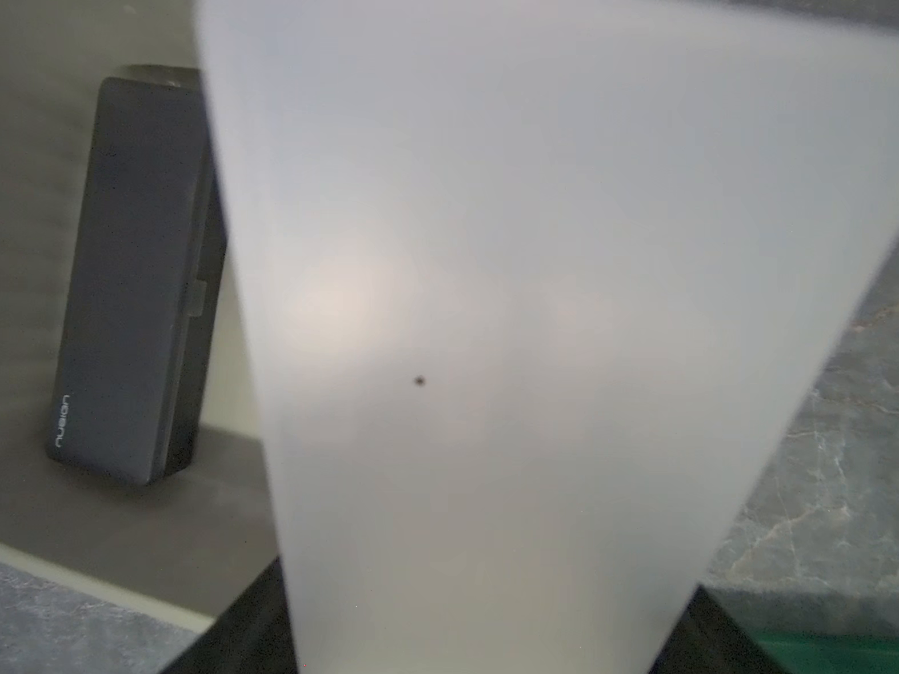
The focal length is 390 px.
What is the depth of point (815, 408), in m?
0.180
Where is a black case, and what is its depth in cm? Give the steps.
Location: (152, 244)
Endpoints: (115, 477), (174, 87)
Apparent size = √((174 − 115)² + (477 − 87)²) = 394 px
True size ≈ 18.3 cm
Depth = focal length × true size ÷ apparent size = 390 × 18.3 ÷ 394 = 18.1 cm
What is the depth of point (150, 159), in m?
0.189
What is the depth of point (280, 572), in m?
0.072
